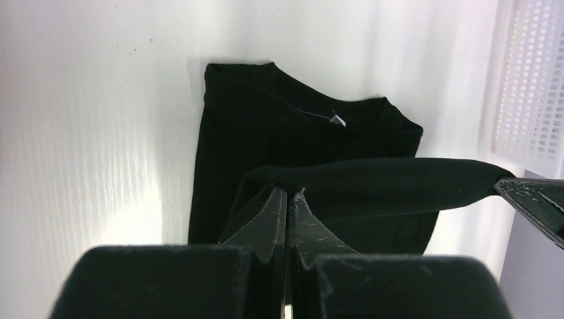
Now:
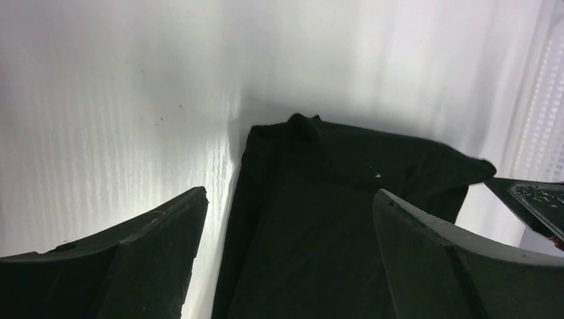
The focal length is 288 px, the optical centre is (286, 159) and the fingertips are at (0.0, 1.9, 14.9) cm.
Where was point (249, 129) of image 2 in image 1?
[206, 66]
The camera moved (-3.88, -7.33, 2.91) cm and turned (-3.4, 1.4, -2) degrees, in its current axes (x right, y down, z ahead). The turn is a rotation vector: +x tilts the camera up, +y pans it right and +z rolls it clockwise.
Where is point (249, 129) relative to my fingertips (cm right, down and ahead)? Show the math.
Match in image 1: (206, 66)
Lens distortion: small
With the camera's turn undone = (206, 66) rotated by (3.4, -1.4, 2) degrees = (200, 43)
Shift in y = 43 - 129 = -86 px
Pixels from centre = 43 - 159 = -116 px
Depth = (focal length × move down - pixels from centre × move ahead) / shift = (288 × (-7.33) - (-116) × 2.91) / (-86) = (-2111.04 - (-337.56)) / (-86) = -1773.48 / (-86) = 20.6 cm
Right of the camera = (x - centre x) × depth / focal length = (249 - 286) × 20.6 / 288 = -2.6 cm
Down from the camera = (y - centre y) × depth / focal length = (129 - 159) × 20.6 / 288 = -2.1 cm
From the fingertips = (right, down, depth) - fingertips = (-2.6, -2.1, 20.6) - (0.0, 1.9, 14.9) = (-2.6, -4.0, 5.7) cm
If I closed now, would that point be between the fingertips? no
